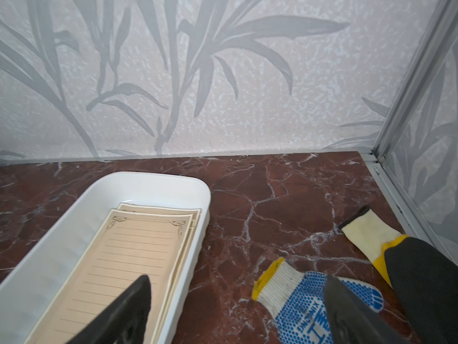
Input: Along the approach direction, how far is the paper near (136, 245) past the fingertips? Tell me briefly.
Output: 200 mm forward.
Input: Looking at the image, how far left or right of the fingertips is the paper near (136, 245)? Tell me briefly.
Output: Roughly 186 mm to the left for the paper near (136, 245).
